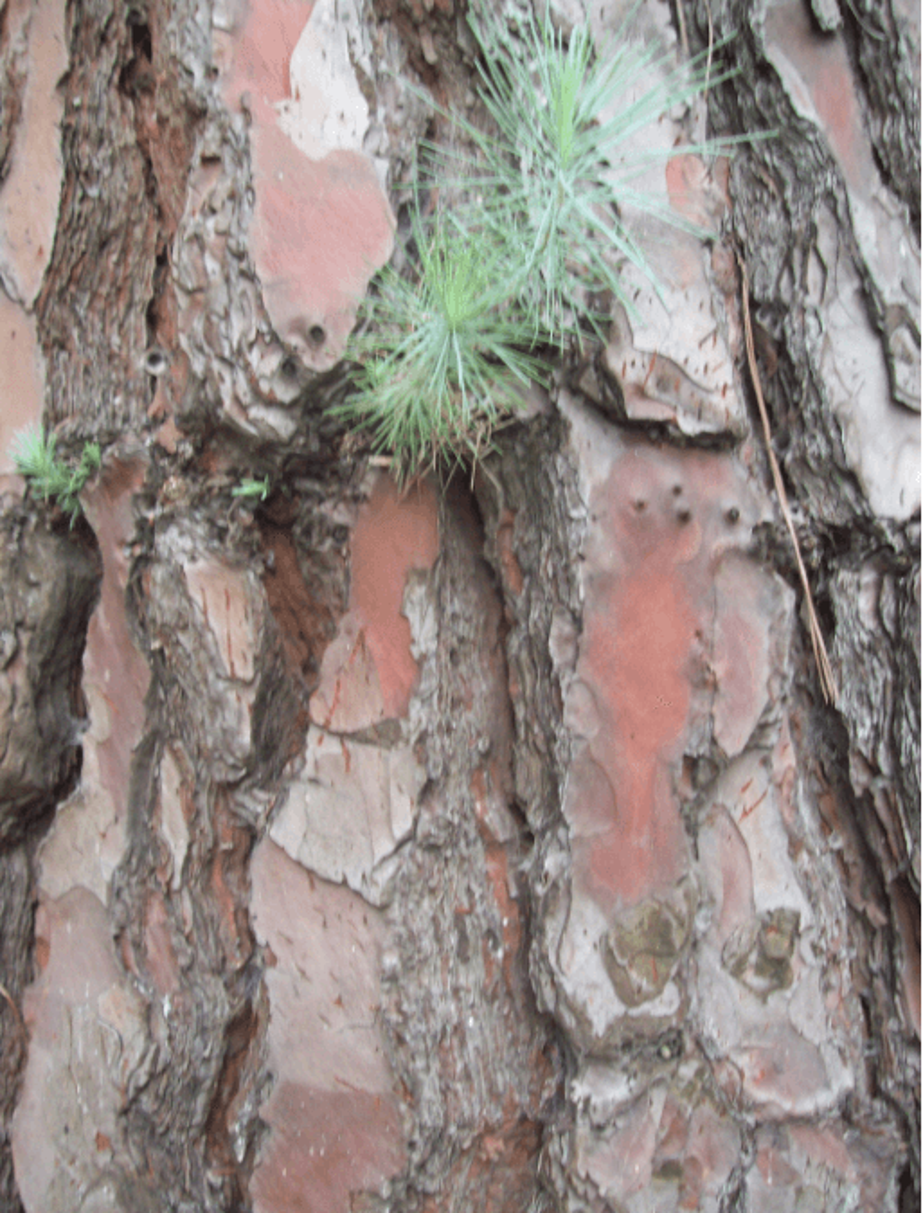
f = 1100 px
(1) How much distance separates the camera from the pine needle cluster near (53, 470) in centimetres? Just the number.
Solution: 46.7
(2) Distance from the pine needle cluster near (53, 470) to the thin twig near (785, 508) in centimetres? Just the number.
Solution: 30.5
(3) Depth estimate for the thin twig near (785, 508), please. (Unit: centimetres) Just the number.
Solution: 44.1
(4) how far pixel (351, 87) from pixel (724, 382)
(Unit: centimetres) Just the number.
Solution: 18.7
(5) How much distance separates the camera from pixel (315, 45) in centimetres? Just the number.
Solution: 43.1
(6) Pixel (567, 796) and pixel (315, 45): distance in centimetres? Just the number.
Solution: 30.9
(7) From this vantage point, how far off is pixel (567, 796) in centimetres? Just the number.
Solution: 42.5
